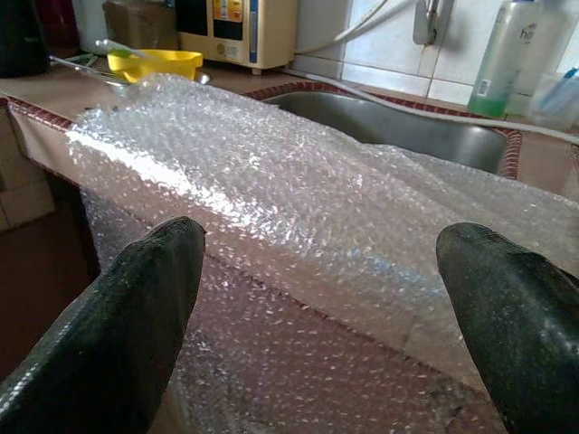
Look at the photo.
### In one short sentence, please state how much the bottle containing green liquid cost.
The price of the bottle cannot be determined from the photo.

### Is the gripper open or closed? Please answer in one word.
Open

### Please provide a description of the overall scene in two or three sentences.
The photo shows a countertop with a metal sink, with a large sheet of clear bubble wrap draped over the counter and its front edge. A yellow container, a cream-coloured appliance and a bottle holding green liquid stand towards the back, near a tiled wall. Two dark gripper fingers extend into view from the lower left and lower right.

### From the viewpoint of this shot, is the wrap at (271,190) under 12 cm away?
Nope

